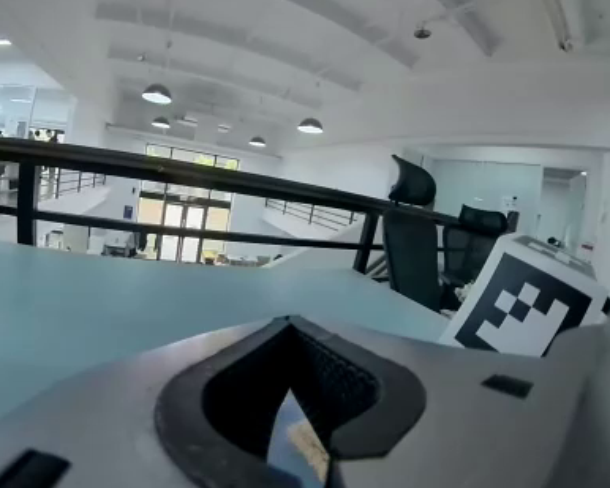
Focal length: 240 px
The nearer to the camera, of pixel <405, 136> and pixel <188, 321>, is pixel <188, 321>.
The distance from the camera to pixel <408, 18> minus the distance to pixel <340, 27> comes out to -0.43 metres.
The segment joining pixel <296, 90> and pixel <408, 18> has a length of 3.49 metres.
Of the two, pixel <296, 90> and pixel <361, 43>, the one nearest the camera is pixel <361, 43>.
